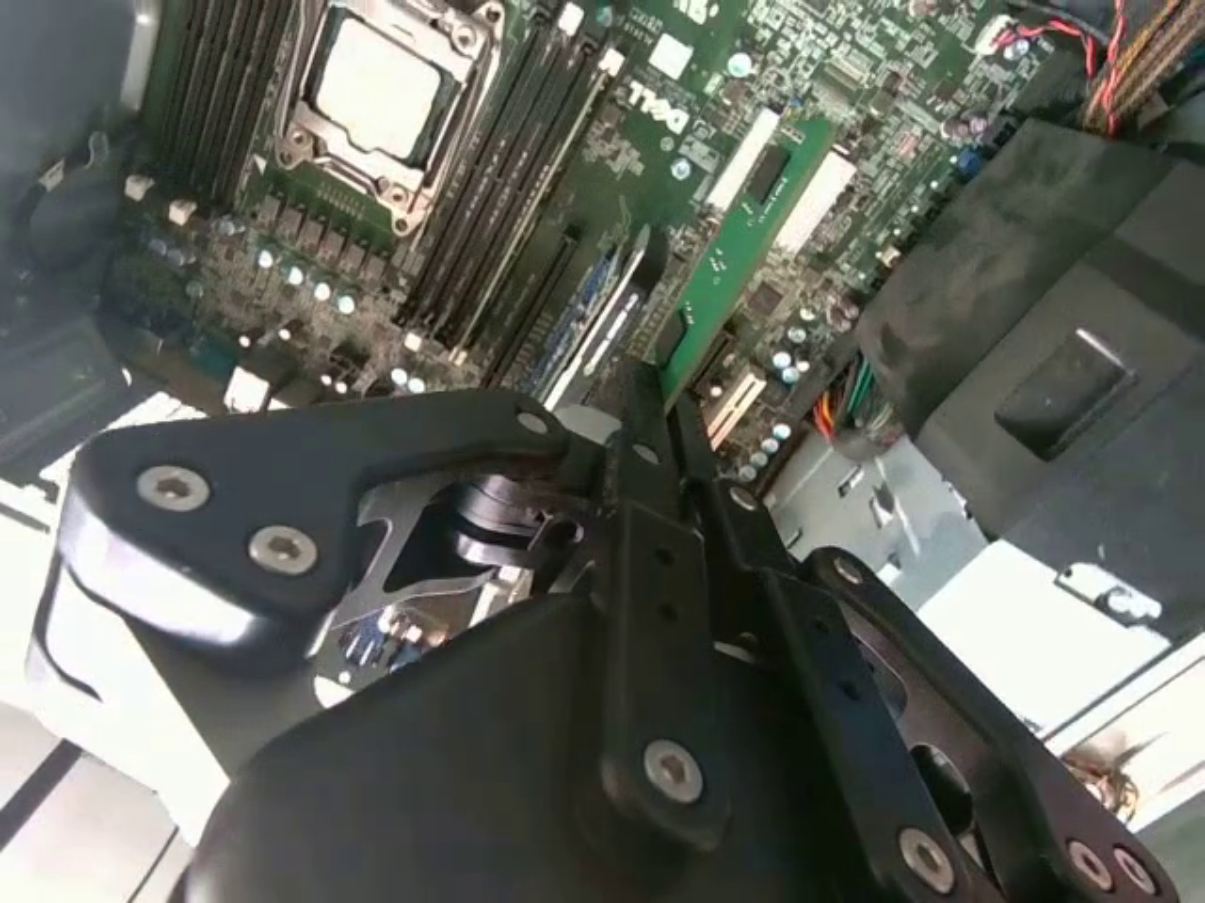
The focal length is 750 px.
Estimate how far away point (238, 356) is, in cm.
36.8
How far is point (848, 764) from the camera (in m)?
0.07
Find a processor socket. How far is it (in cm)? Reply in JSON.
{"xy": [396, 79], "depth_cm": 29.7}
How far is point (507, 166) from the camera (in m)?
0.31
